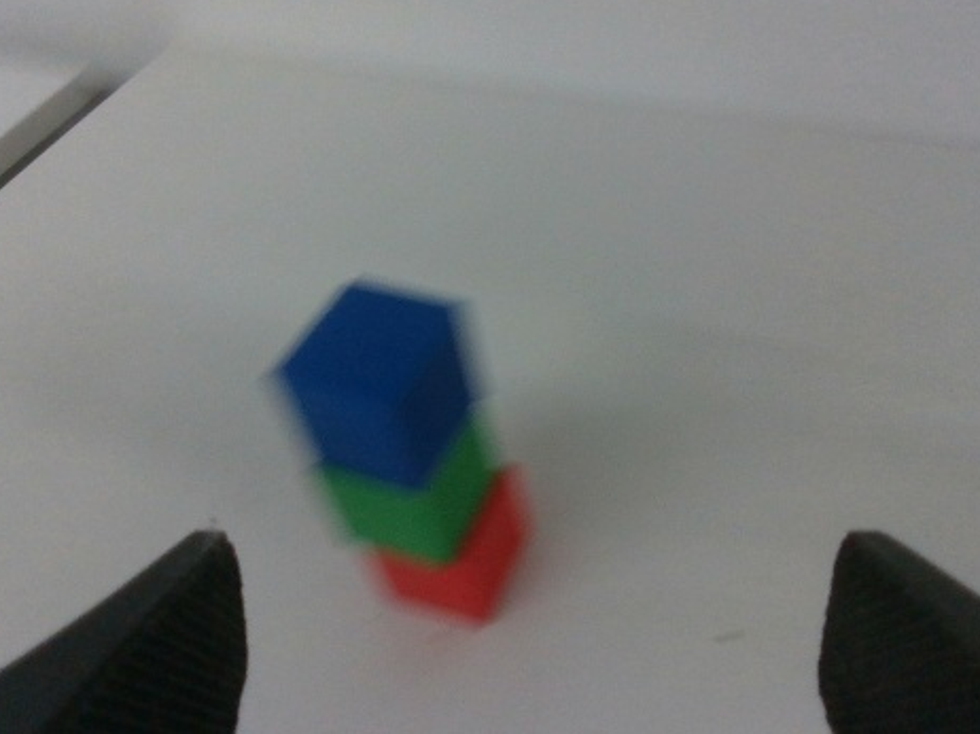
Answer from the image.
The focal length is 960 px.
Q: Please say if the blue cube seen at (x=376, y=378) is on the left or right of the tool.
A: Left.
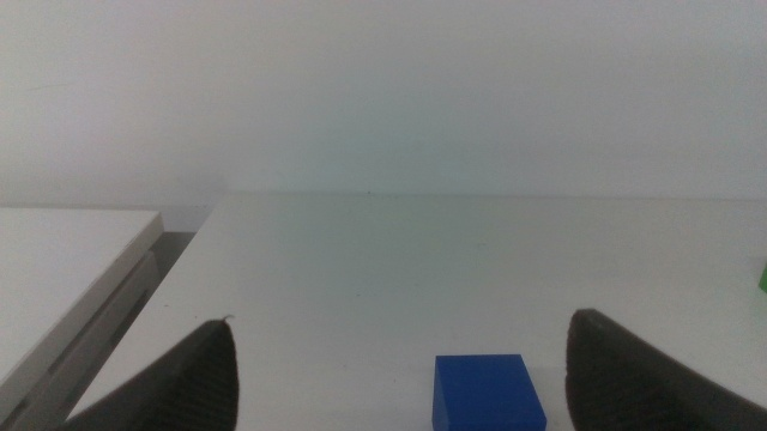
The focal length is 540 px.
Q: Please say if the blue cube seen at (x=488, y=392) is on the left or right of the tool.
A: Right.
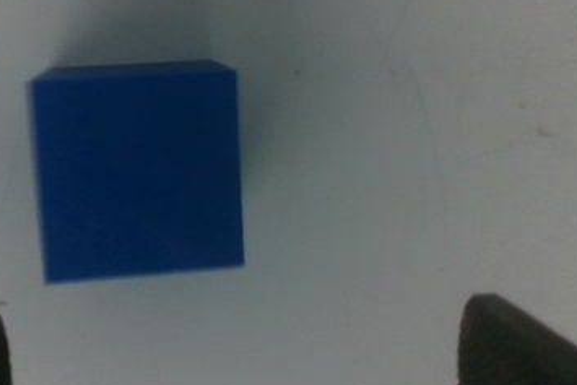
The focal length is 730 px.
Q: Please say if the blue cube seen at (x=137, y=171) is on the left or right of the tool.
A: Left.
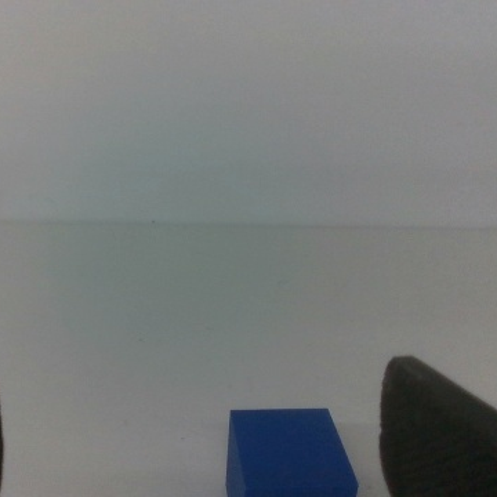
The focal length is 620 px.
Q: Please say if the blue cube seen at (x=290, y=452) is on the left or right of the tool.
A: Right.
